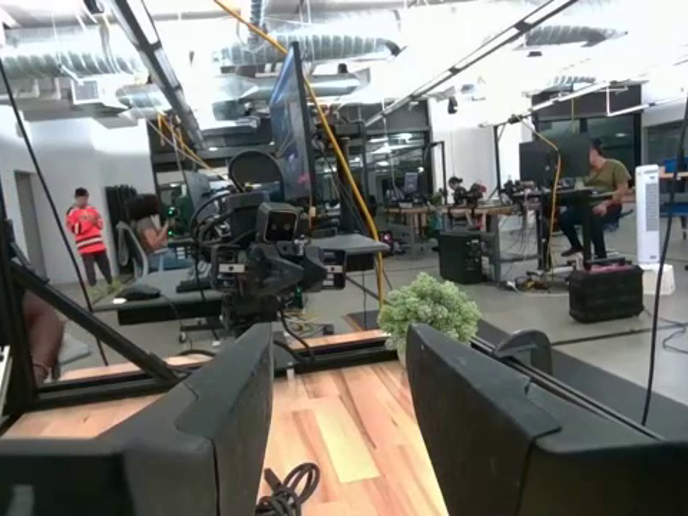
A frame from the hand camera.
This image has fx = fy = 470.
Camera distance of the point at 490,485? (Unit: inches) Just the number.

2.9

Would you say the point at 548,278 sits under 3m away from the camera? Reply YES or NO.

NO.

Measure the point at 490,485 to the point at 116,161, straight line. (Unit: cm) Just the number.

535.6

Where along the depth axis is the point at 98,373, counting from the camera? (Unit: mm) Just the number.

739

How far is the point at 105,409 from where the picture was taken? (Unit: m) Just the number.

0.635

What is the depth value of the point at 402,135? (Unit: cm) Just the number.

540.8

